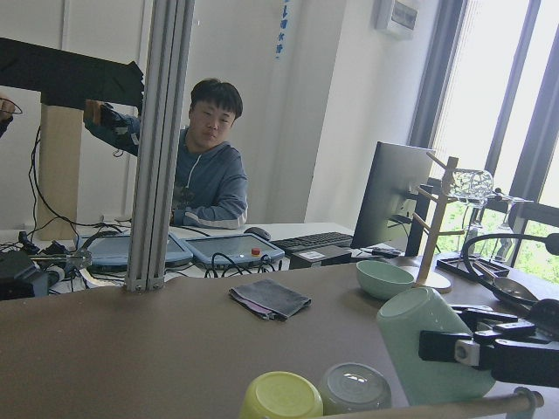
- the depth at the spot at pixel [269, 381]?
- 0.3 meters
- the depth at the spot at pixel [65, 236]?
- 1.2 meters
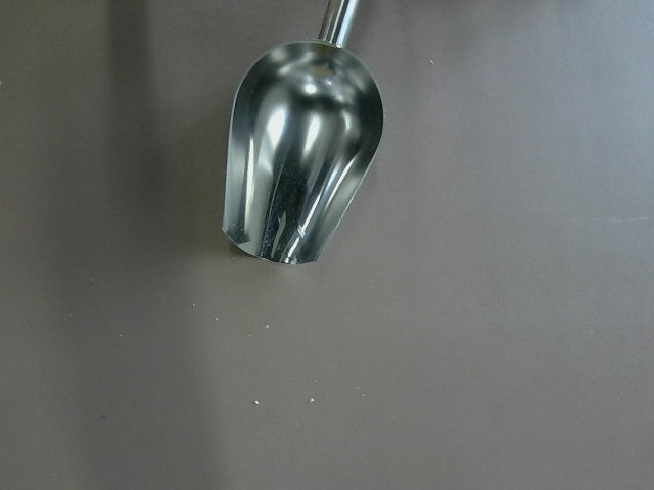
- the depth at the spot at pixel [538, 329]?
- 0.4 meters
- the depth at the spot at pixel [444, 473]?
- 0.4 meters
